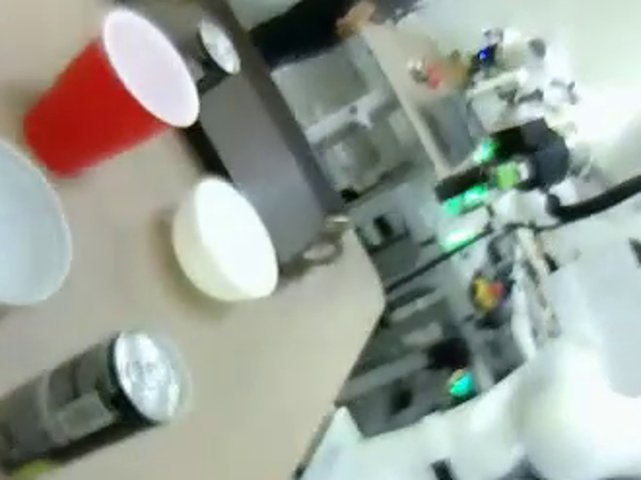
Input: In this photo, does the spot at pixel [134, 280] lie less than 0.26 m from the point the shot was taken from? Yes or no?
Output: No
Input: From where this photo was taken, how far away is the spot at pixel [253, 376]?
Output: 0.660 m
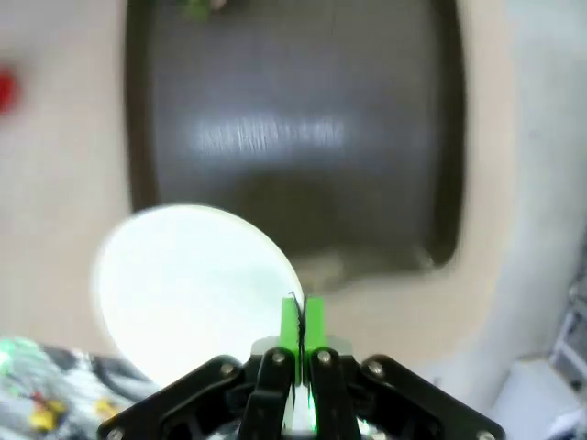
Input: In this photo, does the spot at pixel [275, 159] lie less than 0.6 m from the point the shot was taken from? Yes or no?
Output: Yes
Input: From where this photo was taken, how far away is the spot at pixel [165, 237]?
Output: 0.149 m
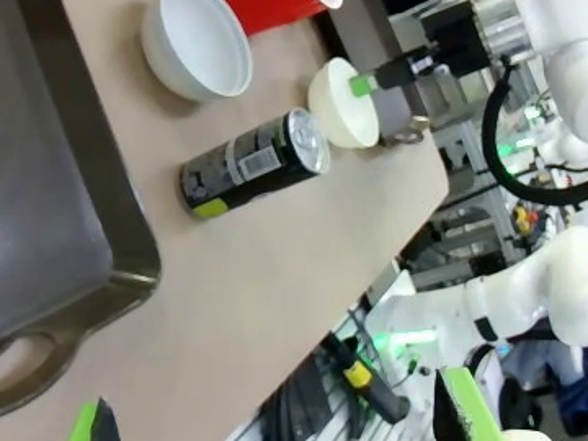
Input: In this photo, does the spot at pixel [54, 232] lie less than 0.2 m from the point the shot was taken from? Yes or no?
Output: No
Input: From where this photo was taken, how far away is the spot at pixel [7, 10]?
Output: 0.369 m
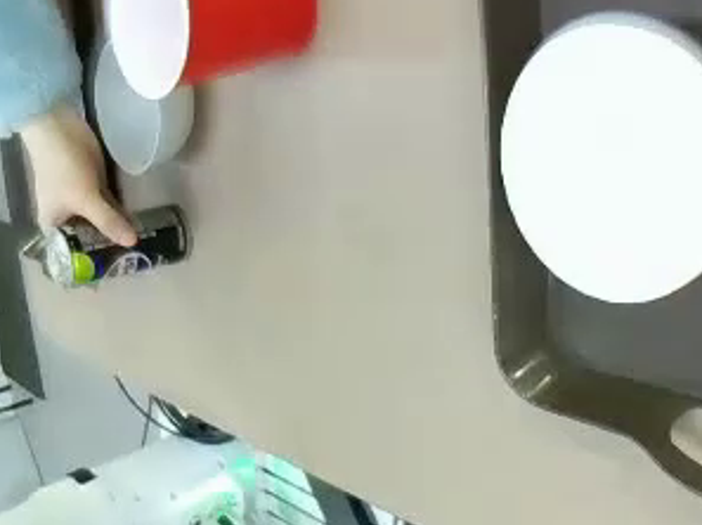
Input: In this photo, does the spot at pixel [566, 438] lie less than 0.2 m from the point the shot was taken from? Yes or no?
Output: No
Input: From where this photo was taken, how far away is the spot at pixel [700, 485]?
Output: 0.348 m
